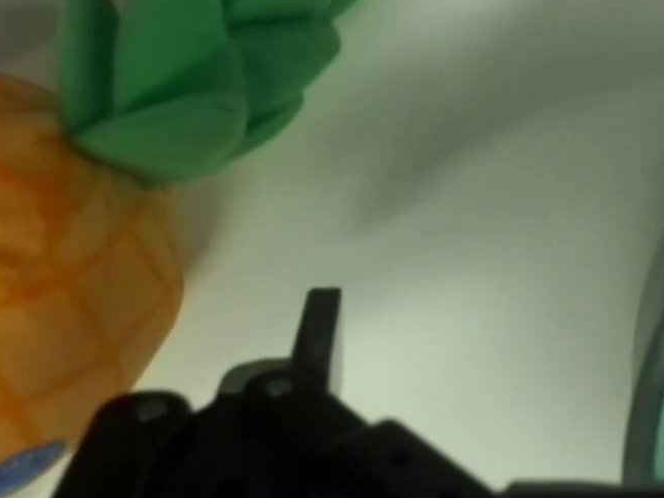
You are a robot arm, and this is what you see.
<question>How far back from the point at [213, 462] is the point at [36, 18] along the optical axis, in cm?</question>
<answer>6.7 cm.</answer>
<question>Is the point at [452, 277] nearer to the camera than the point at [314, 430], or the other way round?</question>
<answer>The point at [314, 430].</answer>
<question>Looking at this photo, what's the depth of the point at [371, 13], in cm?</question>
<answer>17.7 cm.</answer>
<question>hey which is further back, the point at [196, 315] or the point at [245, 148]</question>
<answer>The point at [196, 315].</answer>
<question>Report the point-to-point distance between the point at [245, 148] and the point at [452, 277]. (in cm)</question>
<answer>7.1 cm.</answer>
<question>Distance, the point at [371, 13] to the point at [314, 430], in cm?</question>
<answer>11.1 cm.</answer>
